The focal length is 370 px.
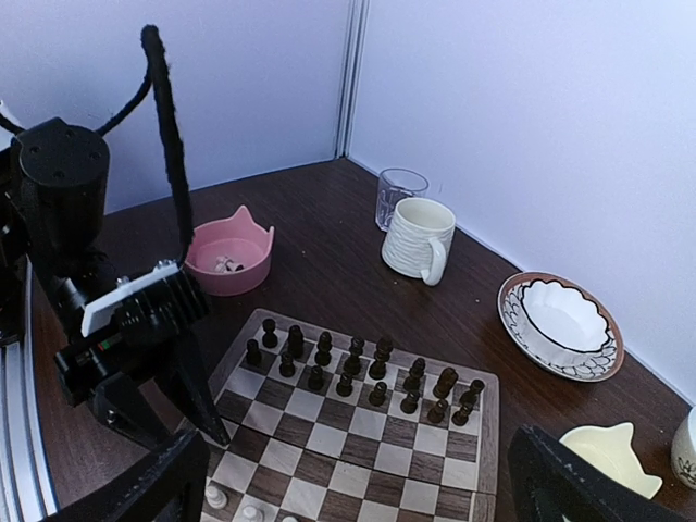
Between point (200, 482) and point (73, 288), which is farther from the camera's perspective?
point (73, 288)

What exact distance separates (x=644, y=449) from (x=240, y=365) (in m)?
0.497

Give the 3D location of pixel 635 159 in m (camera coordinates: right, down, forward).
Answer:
(0.401, -0.140, 0.407)

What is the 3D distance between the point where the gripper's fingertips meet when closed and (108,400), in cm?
15.4

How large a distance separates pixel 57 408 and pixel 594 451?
0.581 meters

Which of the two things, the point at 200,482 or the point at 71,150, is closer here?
the point at 200,482

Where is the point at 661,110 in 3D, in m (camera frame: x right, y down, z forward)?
(0.420, -0.201, 0.353)

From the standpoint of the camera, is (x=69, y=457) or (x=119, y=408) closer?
(x=119, y=408)

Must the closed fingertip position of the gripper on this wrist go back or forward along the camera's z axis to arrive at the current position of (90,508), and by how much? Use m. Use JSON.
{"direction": "back", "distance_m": 0.043}

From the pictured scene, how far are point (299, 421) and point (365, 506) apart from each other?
9.7 centimetres

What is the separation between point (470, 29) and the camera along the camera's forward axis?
1.782 ft

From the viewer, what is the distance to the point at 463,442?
30.8cm

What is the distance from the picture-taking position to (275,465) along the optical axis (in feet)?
0.891

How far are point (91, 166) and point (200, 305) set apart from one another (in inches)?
4.22

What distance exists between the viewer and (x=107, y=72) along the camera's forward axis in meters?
0.489

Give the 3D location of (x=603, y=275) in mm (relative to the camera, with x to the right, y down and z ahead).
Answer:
(394, 28, 492)

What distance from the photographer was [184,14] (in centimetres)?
51.6

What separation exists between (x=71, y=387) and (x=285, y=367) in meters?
0.209

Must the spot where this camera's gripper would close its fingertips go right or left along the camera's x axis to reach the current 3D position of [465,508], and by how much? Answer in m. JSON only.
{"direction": "right", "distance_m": 0.094}

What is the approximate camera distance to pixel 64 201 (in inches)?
6.13

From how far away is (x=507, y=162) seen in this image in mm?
579

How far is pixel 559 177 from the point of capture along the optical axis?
51.3 centimetres

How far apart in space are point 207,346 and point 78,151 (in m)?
0.276

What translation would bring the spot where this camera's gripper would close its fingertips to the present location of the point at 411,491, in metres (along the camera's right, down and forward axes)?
(0.047, 0.142, 0.174)

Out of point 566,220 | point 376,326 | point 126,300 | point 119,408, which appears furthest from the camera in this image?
point 566,220

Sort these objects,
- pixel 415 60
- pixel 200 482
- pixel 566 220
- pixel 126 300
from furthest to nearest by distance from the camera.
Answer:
pixel 415 60
pixel 566 220
pixel 126 300
pixel 200 482

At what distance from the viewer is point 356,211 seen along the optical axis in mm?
671
